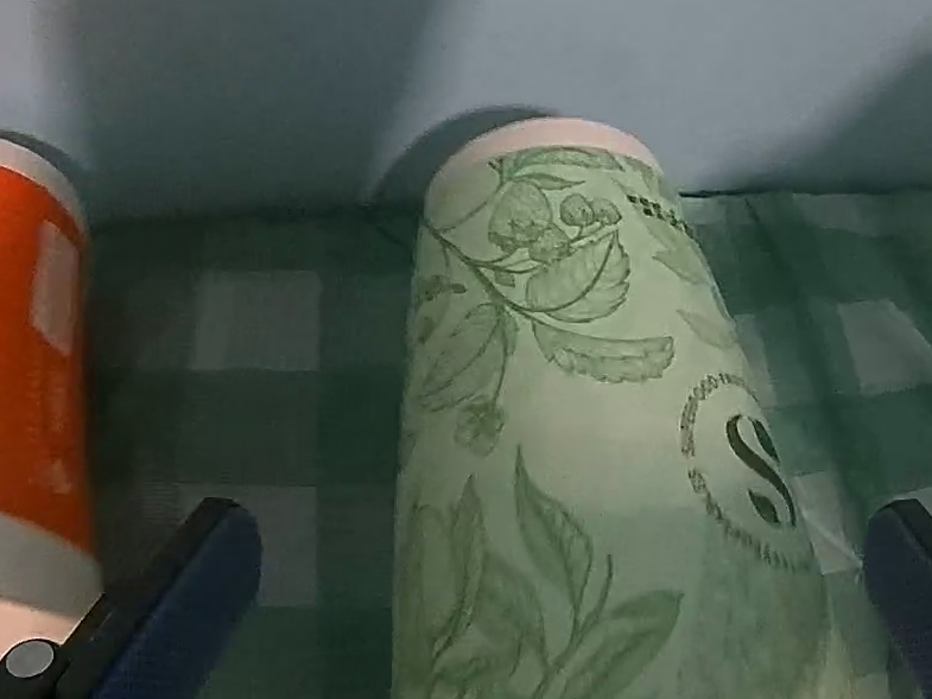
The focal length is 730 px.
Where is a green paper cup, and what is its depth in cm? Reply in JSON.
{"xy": [619, 655], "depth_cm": 8.3}
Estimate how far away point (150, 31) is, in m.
0.135
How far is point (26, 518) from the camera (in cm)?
9.5
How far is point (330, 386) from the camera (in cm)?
17.6
